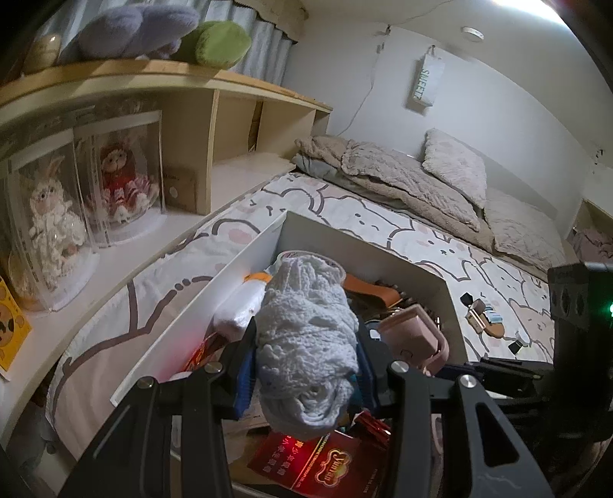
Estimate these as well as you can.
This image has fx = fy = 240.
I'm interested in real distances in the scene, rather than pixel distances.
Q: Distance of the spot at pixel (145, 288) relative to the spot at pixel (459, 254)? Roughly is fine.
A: 0.87 metres.
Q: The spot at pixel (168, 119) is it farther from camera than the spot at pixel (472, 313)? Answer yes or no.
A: No.
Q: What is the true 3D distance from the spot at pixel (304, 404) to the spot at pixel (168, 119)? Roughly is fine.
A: 0.46 metres.
